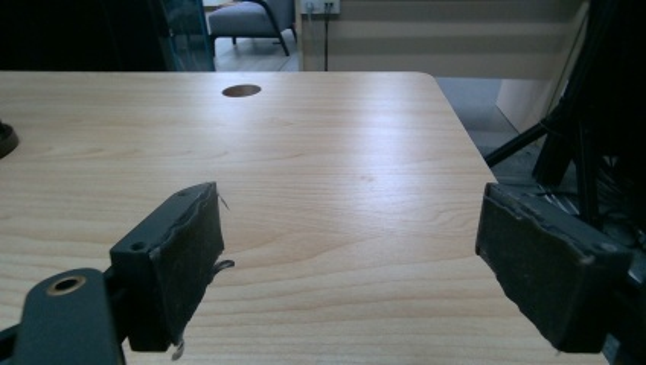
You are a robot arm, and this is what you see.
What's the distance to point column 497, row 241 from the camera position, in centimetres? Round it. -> The camera is 9 cm from point column 497, row 241.
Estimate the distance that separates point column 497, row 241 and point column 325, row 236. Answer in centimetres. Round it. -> That's roughly 12 cm.
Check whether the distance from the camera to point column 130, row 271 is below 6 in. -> Yep
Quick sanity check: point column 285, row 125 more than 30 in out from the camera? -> Nope
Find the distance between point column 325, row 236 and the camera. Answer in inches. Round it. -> 8 in, roughly.
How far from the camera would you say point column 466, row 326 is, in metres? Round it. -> Looks like 0.15 m.
